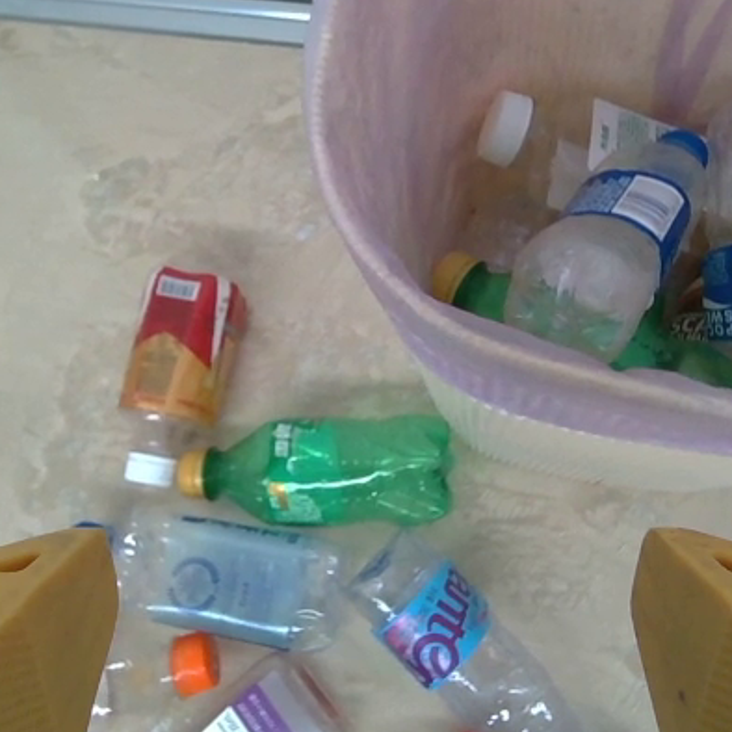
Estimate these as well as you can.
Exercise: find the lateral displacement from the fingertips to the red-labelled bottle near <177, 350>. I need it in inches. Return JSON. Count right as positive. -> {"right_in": -4.6}
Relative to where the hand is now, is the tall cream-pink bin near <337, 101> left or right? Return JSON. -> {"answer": "left"}
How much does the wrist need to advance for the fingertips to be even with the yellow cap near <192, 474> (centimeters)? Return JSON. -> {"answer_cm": 26.8}
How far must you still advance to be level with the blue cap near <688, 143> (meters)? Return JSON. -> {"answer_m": 0.295}
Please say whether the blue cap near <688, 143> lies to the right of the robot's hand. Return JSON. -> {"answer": true}
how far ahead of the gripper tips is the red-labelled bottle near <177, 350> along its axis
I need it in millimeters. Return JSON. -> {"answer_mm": 303}
